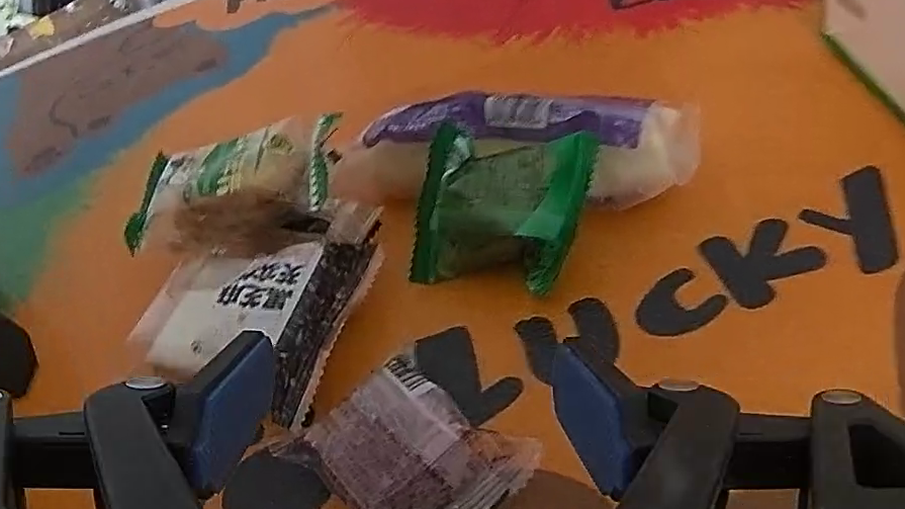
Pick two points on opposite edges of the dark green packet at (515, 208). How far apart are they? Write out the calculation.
Physical size ≈ 5.3 cm
Edge pixels: (419, 199), (580, 215)
Size in pixels = √((580 - 419)² + (215 - 199)²) = 162 px
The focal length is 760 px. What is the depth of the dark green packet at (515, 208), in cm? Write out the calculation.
Distance = focal length × physical size / size in pixels = 760 × 5.3 / 162 = 24.9 cm
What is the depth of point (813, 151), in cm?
25.0
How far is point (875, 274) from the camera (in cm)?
20.2
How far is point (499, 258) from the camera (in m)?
0.243
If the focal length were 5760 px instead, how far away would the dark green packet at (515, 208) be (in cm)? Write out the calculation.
Distance = focal length × physical size / size in pixels = 5760 × 5.3 / 162 = 188.4 cm
